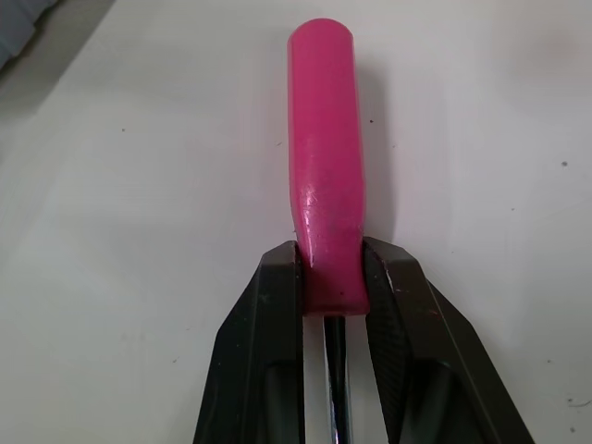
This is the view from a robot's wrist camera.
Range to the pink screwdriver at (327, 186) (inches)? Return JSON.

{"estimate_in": 4}

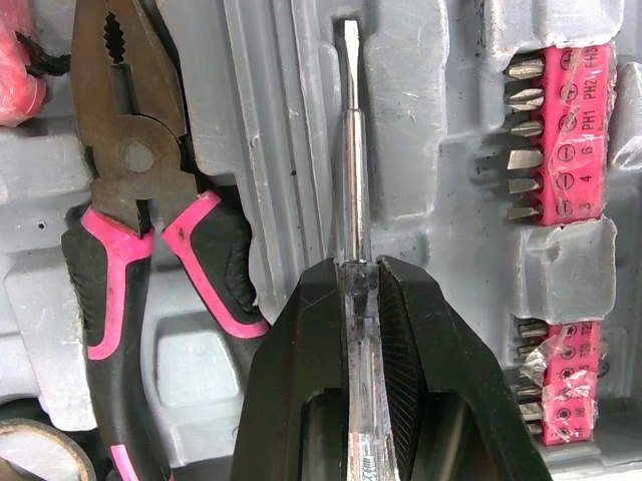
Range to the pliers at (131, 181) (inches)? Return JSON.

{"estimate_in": 4}

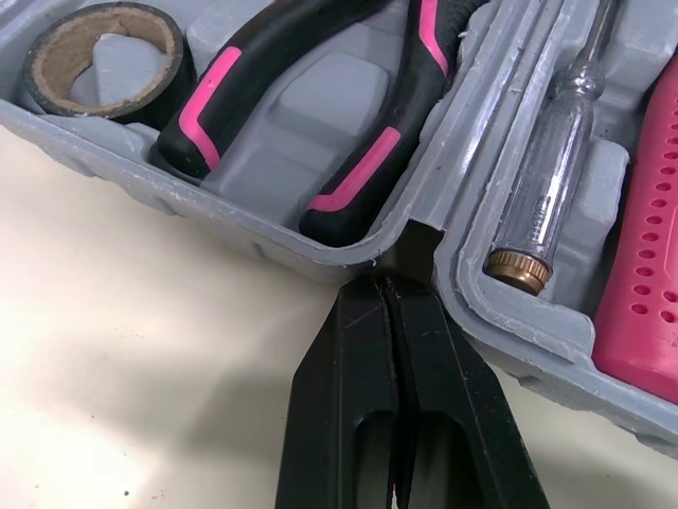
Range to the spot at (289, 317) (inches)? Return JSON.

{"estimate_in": 4}

